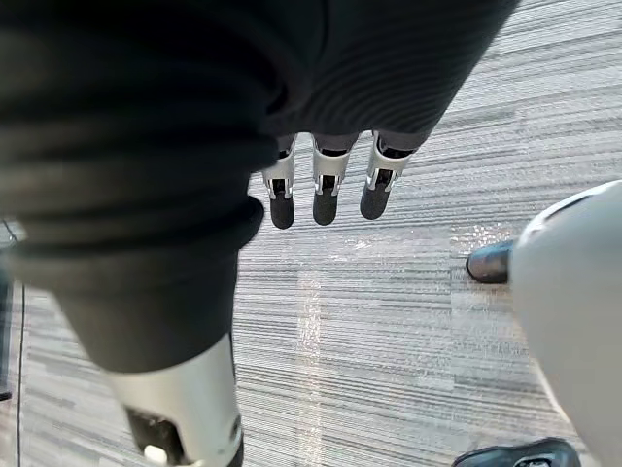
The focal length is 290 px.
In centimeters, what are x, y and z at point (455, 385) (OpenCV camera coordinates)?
(25.7, 23.6, 49.9)

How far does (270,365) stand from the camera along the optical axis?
0.643 metres

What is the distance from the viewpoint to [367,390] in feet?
1.828

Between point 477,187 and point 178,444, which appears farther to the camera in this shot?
point 477,187

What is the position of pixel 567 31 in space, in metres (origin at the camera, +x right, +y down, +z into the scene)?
(0.443, -0.363, 0.479)

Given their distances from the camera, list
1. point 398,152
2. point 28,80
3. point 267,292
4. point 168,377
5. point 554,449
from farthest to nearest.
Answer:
point 267,292 → point 554,449 → point 398,152 → point 168,377 → point 28,80

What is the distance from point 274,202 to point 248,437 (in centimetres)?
67.5

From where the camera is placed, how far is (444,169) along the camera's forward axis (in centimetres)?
53.0

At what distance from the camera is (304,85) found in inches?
2.48

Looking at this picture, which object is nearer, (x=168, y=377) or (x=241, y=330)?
(x=168, y=377)

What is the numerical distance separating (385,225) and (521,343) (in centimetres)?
28.7

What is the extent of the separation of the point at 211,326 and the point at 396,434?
599 mm

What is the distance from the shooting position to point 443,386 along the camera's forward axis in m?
0.506

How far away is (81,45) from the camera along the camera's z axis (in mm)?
35

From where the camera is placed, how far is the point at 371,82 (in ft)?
0.230

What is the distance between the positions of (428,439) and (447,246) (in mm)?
336

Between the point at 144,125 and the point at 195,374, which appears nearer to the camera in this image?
the point at 144,125

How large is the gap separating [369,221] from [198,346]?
53.7 cm

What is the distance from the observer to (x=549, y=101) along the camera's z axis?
1.580 feet

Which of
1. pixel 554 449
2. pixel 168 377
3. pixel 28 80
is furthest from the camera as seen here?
pixel 554 449

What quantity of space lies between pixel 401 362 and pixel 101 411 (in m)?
0.884

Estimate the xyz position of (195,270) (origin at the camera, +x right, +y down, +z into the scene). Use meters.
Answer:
(-0.020, 0.005, 0.055)

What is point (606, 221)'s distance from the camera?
0.149 metres
